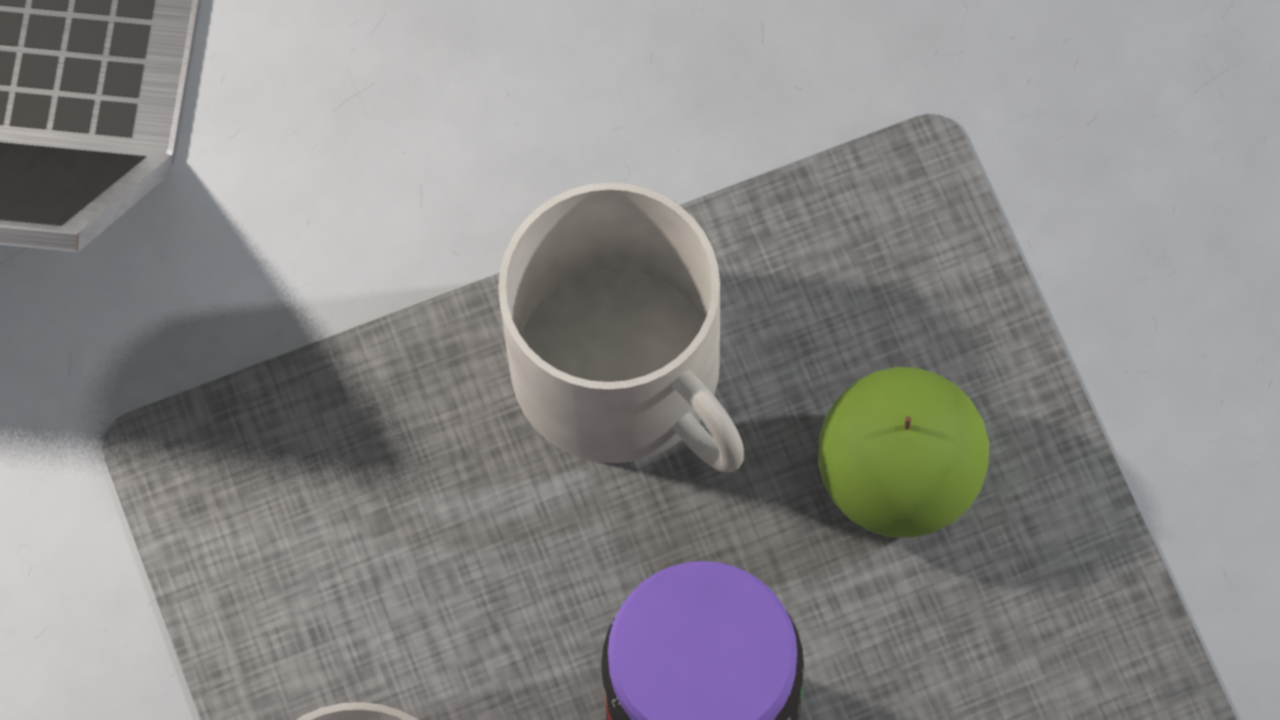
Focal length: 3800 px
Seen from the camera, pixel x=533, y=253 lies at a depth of 5.2 feet.
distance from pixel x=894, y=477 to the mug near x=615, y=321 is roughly 0.5 feet
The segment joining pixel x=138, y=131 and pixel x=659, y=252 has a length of 0.8 feet.
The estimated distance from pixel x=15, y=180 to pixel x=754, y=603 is 1.2 feet.
